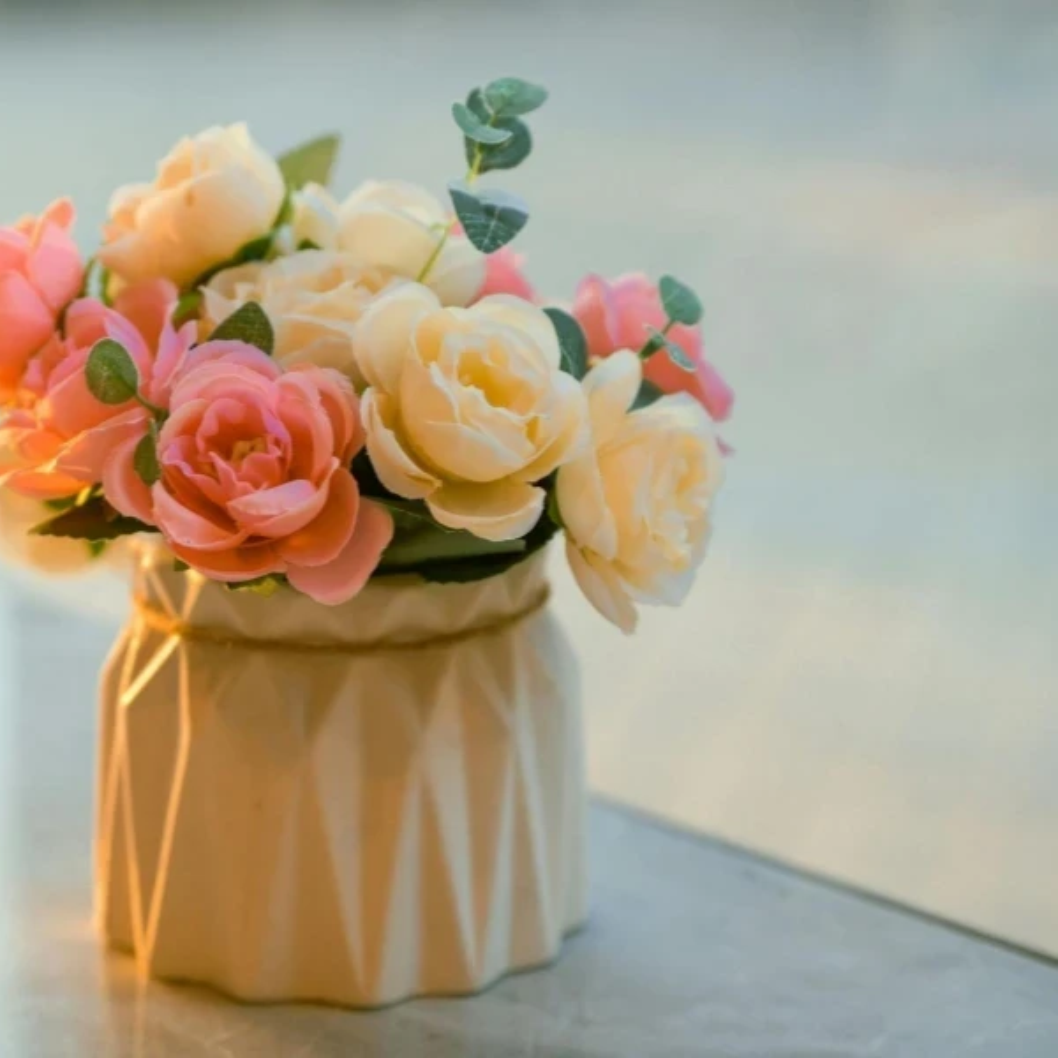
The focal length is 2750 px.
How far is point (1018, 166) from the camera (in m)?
0.79
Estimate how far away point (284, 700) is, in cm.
65.4
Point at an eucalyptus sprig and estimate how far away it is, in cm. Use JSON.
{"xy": [492, 156], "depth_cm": 63.7}
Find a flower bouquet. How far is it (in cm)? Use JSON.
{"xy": [339, 543], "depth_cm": 60.3}
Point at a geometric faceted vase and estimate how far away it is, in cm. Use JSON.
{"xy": [339, 785], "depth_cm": 65.2}
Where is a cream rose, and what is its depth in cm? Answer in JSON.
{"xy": [639, 494], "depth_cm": 62.1}
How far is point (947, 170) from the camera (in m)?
0.81
